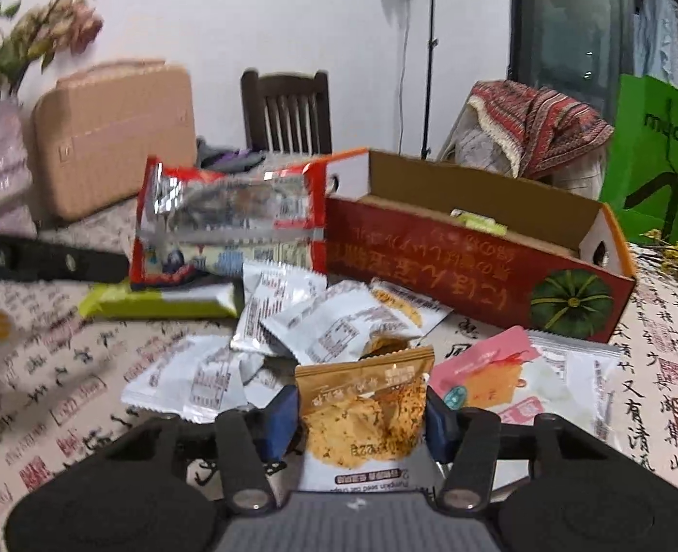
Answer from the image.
How far does pixel (448, 265) lie from the point of view of this shot, in cm? Format: JSON
Answer: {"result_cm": 24.8}
camera-to-pixel (263, 367) minus camera-to-pixel (490, 389), in cm? Format: JSON
Answer: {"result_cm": 3.4}
How far off is pixel (263, 367) from pixel (490, 389), in cm? Format: JSON
Answer: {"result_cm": 12.8}
What's the range from the camera to pixel (368, 112), in cm? Format: JSON
Answer: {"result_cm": 160.6}
